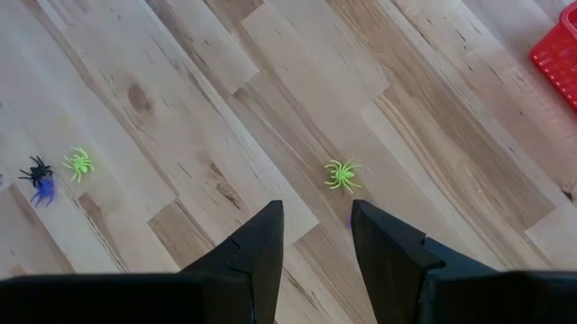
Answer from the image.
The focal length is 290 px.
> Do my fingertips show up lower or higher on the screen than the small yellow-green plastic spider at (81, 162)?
lower
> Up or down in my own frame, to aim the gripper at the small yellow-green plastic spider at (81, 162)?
down
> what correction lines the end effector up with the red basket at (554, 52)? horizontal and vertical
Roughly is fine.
right 195 millimetres, then up 57 millimetres
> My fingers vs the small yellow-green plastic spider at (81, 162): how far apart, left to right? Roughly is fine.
left 221 millimetres
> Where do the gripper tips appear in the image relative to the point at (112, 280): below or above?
above
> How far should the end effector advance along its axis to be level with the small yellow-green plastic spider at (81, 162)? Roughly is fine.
~174 millimetres
